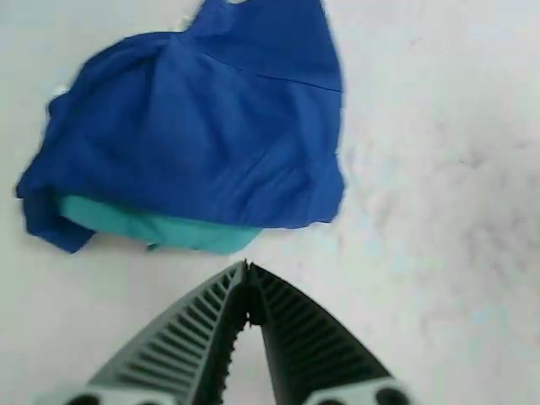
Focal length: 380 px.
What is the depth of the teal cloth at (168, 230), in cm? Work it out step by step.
Physical size ≈ 13.5 cm
Edges: (60, 211), (247, 244)
Apparent size = √((247 - 60)² + (244 - 211)²) = 190 px
Depth = focal length · physical size / apparent size = 380 · 13.5 / 190 = 27.0 cm
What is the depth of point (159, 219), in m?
0.278
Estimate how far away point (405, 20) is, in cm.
31.2
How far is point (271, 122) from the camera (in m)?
0.276
